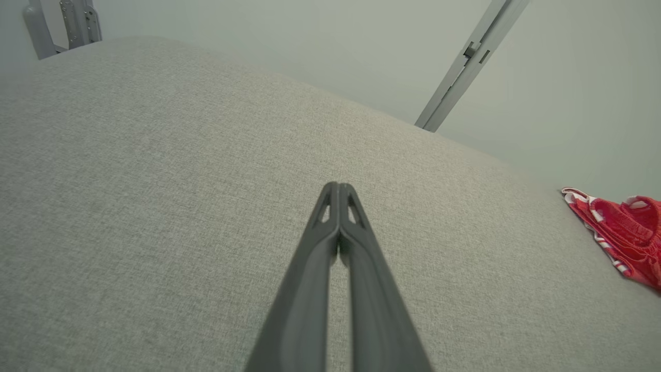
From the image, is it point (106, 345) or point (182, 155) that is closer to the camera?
point (106, 345)

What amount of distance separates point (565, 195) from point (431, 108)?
379 mm

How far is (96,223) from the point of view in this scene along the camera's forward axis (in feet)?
0.499

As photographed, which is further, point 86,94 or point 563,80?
point 563,80

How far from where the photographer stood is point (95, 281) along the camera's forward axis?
13.3 cm

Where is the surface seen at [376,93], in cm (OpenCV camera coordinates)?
(12.6, -23.3, 69.3)

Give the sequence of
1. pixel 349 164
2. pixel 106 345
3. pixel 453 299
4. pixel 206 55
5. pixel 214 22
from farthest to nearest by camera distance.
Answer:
pixel 214 22
pixel 206 55
pixel 349 164
pixel 453 299
pixel 106 345

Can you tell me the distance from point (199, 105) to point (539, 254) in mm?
407

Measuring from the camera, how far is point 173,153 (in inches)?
8.11

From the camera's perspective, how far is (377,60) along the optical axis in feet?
2.093

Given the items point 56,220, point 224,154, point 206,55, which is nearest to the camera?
point 56,220

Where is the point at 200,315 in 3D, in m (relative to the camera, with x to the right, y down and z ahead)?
(-0.075, 0.079, 0.140)

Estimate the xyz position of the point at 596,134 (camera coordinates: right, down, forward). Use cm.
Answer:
(77.2, -12.8, 69.6)

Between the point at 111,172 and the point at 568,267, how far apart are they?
455mm

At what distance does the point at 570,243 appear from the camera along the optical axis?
0.315 metres

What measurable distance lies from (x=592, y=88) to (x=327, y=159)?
0.803 m

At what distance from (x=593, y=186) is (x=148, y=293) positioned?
119.2 cm

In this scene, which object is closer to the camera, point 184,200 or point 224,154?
point 184,200

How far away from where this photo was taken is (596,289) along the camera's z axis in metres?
0.268

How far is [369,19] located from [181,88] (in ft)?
1.586

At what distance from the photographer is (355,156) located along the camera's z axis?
28.5cm

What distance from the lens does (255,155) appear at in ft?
0.766

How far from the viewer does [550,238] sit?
1.002ft
